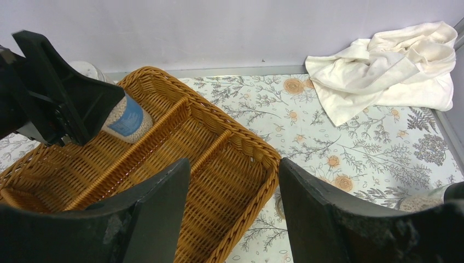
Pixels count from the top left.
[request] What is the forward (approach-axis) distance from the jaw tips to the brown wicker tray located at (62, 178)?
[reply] 9.9 cm forward.
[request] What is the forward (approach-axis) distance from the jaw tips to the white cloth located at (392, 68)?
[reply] 22.9 cm forward.
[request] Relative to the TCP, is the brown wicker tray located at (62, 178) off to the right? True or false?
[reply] False
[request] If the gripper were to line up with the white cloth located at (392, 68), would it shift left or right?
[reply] Right, no doubt.
